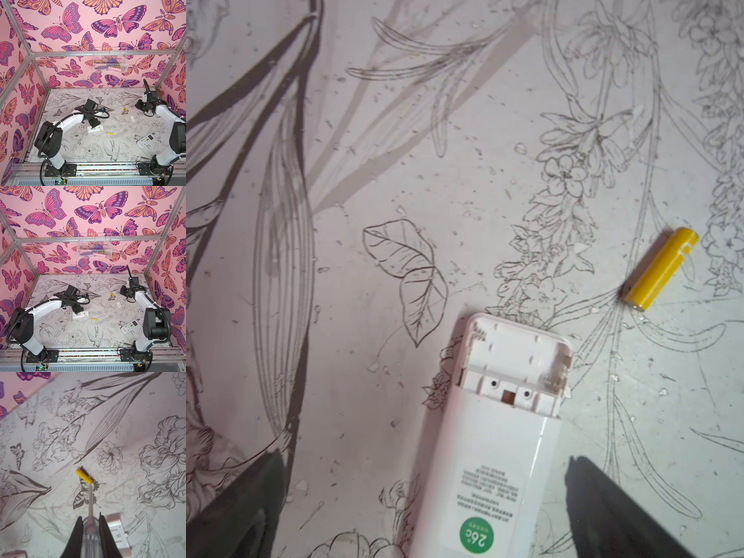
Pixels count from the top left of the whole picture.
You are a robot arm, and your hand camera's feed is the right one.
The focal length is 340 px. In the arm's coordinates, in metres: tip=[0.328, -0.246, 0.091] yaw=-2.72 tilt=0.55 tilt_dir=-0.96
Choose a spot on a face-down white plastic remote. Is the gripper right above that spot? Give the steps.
Face-down white plastic remote: pixel (501, 406)
Where the gripper would land: (437, 401)
Gap right in the image ≈ 0.032 m
Gap up in the image ≈ 0.002 m
Image right, in the arm's axes = (cos(yaw), sin(yaw)) = (cos(-2.72), sin(-2.72)) = (-0.912, -0.409)
Image up, in the arm's axes = (-sin(yaw), cos(yaw)) = (0.409, -0.912)
Move = gap right * image right + gap up * image up = 0.032 * (-0.912, -0.409) + 0.002 * (0.409, -0.912) = (-0.028, -0.015) m
Target = tip + move = (0.328, -0.246) + (-0.028, -0.015) = (0.300, -0.261) m
Distance to move = sqrt((-0.028)^2 + (-0.015)^2) = 0.032 m
Lined up (within 0.02 m)? 0.032 >= 0.02, so no
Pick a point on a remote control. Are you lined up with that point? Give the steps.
Remote control: pixel (491, 442)
Where the gripper would land: (437, 401)
Gap right in the image ≈ 0.027 m
Gap up in the image ≈ -0.013 m
Image right, in the arm's axes = (cos(yaw), sin(yaw)) = (cos(-2.72), sin(-2.72)) = (-0.912, -0.409)
Image up, in the arm's axes = (-sin(yaw), cos(yaw)) = (0.409, -0.912)
Move = gap right * image right + gap up * image up = 0.027 * (-0.912, -0.409) + (-0.013) * (0.409, -0.912) = (-0.030, 0.001) m
Target = tip + move = (0.328, -0.246) + (-0.030, 0.001) = (0.298, -0.245) m
Distance to move = sqrt((-0.030)^2 + 0.001^2) = 0.030 m
Lined up (within 0.02 m)? 0.030 >= 0.02, so no
